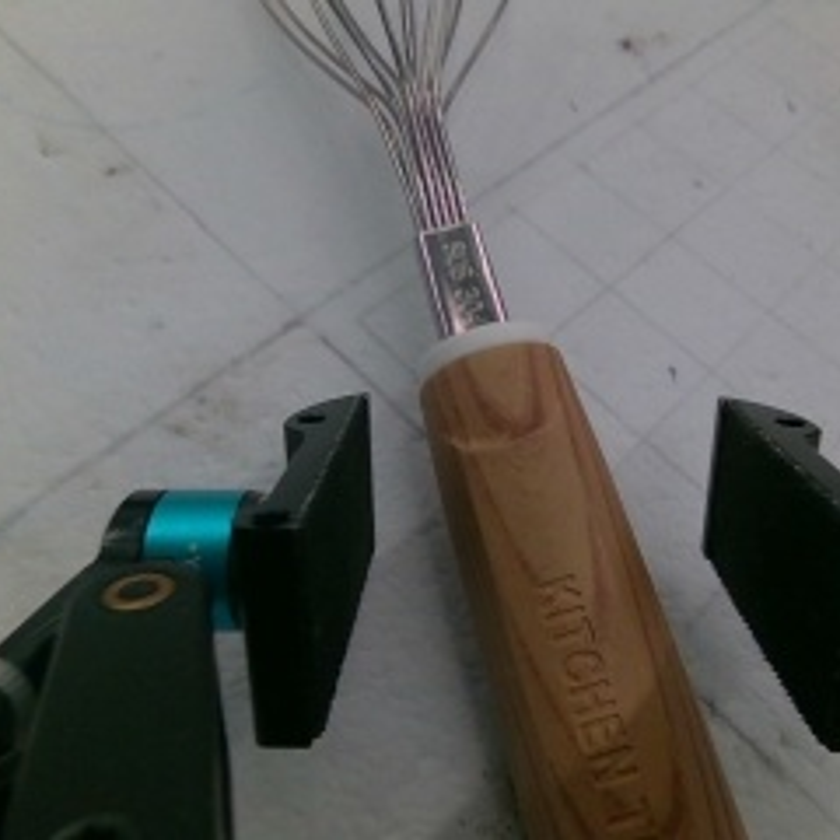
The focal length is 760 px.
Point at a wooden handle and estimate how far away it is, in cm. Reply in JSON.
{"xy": [614, 771], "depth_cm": 8.5}
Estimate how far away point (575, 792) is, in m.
0.085
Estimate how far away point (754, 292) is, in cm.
14.5
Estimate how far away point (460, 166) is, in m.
0.151
